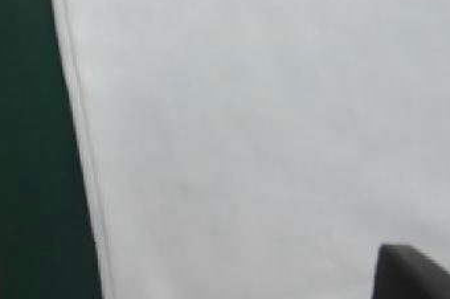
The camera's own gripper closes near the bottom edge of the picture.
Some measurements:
The fingertips would draw level with the T-shirt near [335, 72] after a forward move of 4.0 inches.
To reach the T-shirt near [335, 72], the hand has to go right.
As shown by the wrist cam, the gripper reaches the T-shirt near [335, 72] in aim by moving up.
